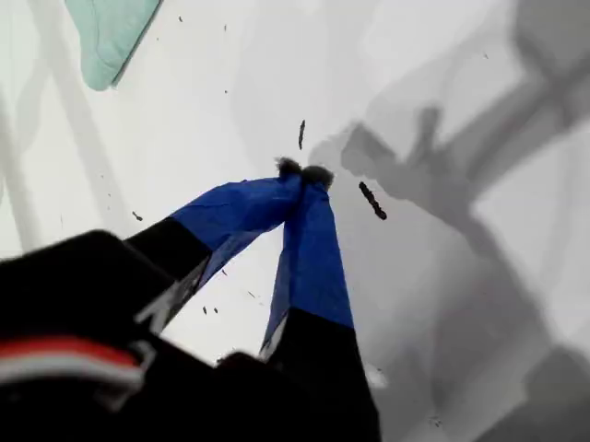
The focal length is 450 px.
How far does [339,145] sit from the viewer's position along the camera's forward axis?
200 mm

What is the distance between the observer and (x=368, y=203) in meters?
0.196

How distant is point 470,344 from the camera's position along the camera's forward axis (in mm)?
178
